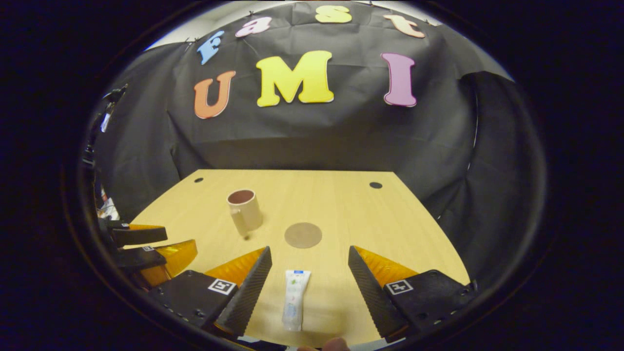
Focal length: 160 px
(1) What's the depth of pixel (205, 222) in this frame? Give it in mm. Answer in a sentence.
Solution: The estimated depth of pixel (205, 222) from the camera is 368 mm.
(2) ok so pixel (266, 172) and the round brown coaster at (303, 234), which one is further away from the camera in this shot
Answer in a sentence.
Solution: Comparing the round brown coaster at (303, 234) and pixel (266, 172), the more distant object is pixel (266, 172).
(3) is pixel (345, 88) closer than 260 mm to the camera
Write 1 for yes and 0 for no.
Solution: 0
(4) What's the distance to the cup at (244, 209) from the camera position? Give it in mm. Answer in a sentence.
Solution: The distance from the camera to the cup at (244, 209) is 326 mm.
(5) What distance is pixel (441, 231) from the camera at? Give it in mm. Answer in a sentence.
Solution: Seen from the camera, pixel (441, 231) lies at a depth of 321 mm.
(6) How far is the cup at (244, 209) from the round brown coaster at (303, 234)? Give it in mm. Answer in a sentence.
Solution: The straight-line distance between the cup at (244, 209) and the round brown coaster at (303, 234) is 152 mm.
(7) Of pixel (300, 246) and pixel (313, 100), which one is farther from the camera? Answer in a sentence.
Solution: Looking at pixel (313, 100) and pixel (300, 246), the one further back is pixel (313, 100).
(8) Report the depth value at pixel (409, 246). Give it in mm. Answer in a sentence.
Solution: The z-distance from the camera to pixel (409, 246) is 296 mm.
